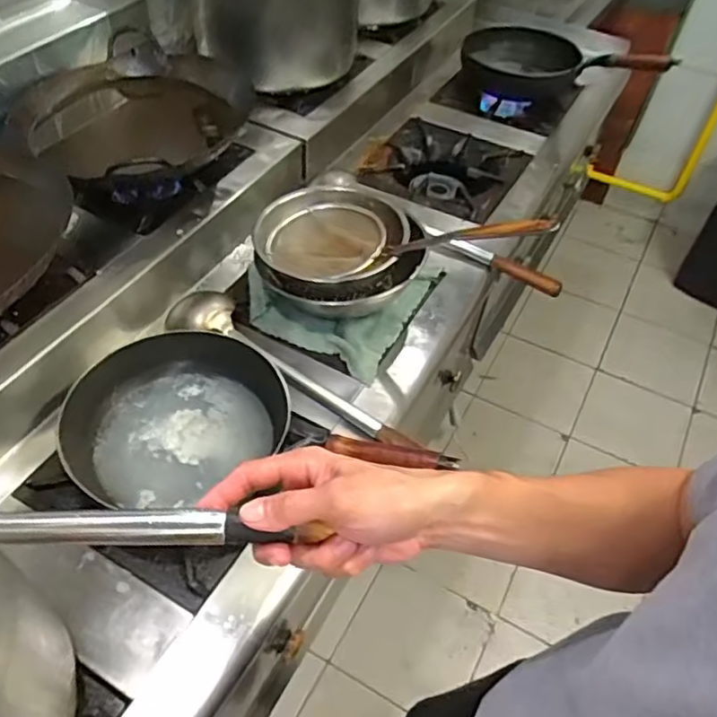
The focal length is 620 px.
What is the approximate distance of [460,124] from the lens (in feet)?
4.800

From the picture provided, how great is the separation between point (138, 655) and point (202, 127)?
1.111m

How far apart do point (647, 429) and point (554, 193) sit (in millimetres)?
850

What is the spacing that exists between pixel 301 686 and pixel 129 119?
1.274 metres

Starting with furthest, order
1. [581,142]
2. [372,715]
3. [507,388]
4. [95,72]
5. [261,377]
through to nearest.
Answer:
[507,388] > [581,142] > [372,715] > [95,72] > [261,377]

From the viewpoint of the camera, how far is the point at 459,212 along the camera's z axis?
4.155ft

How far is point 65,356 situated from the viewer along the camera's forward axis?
934mm

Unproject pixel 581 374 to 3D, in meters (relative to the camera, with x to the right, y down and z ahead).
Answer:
(0.727, 0.054, 2.080)

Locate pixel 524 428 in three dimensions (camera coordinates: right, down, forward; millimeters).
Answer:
(493, 210, 1880)

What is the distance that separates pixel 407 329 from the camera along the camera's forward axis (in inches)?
40.43

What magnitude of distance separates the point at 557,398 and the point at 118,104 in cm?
147.1

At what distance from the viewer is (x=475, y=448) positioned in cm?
178.4

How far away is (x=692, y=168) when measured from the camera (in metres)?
2.410

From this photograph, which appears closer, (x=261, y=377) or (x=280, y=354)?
(x=261, y=377)

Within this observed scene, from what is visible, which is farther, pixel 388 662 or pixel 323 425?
pixel 388 662

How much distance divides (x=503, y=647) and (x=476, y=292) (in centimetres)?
88.7

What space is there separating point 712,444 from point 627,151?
111.5cm

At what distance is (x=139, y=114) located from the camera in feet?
4.299

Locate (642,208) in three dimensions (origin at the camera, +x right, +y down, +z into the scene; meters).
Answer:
(1.152, -0.608, 2.615)

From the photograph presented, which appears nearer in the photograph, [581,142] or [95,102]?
[95,102]

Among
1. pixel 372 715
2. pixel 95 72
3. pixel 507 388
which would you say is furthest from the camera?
pixel 507 388

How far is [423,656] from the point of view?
146.8 cm

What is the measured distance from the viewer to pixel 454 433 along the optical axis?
71.45 inches
